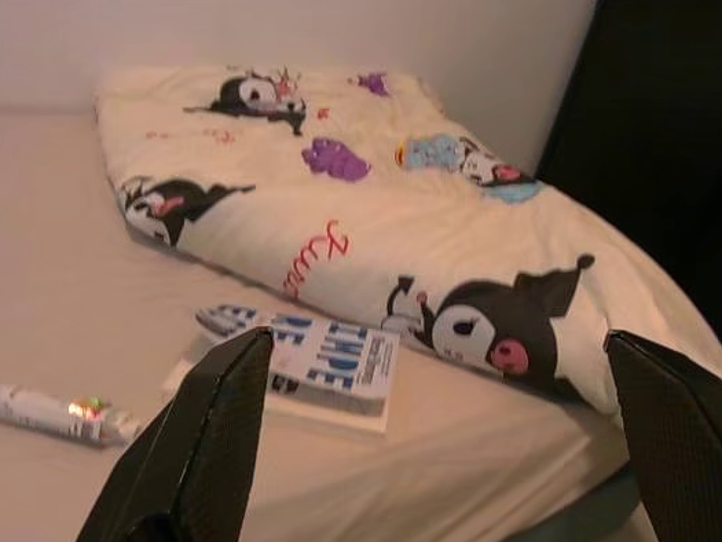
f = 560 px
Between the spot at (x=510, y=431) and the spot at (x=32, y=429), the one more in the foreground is the spot at (x=32, y=429).
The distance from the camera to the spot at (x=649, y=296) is 534 mm.
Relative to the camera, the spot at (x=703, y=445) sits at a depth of 76 mm.
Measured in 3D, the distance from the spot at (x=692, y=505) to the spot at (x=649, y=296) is 516 mm.
